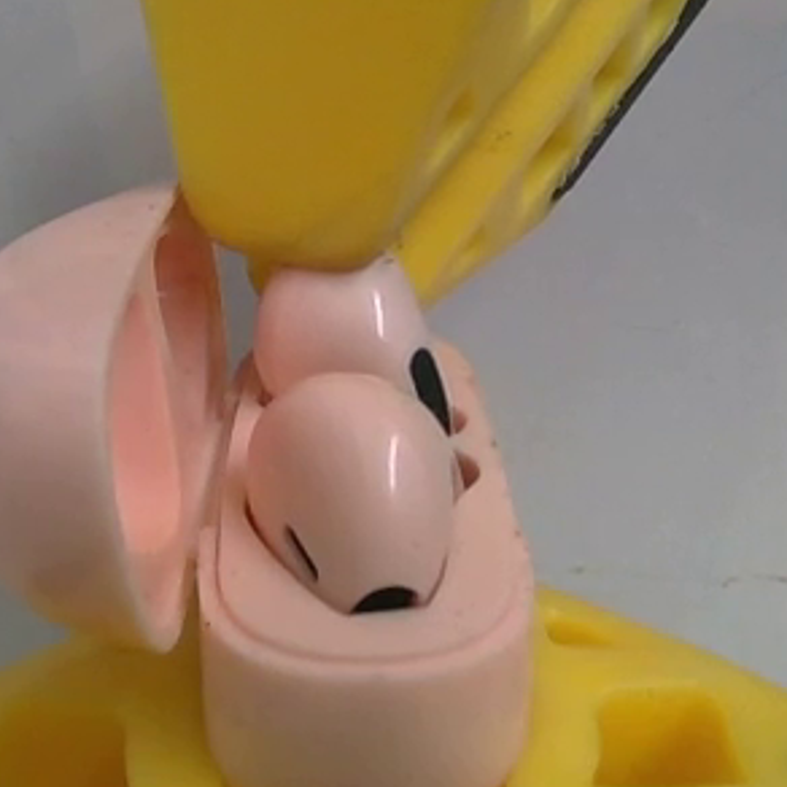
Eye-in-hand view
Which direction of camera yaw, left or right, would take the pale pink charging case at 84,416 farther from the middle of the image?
right

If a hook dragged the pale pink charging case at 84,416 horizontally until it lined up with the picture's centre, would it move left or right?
right

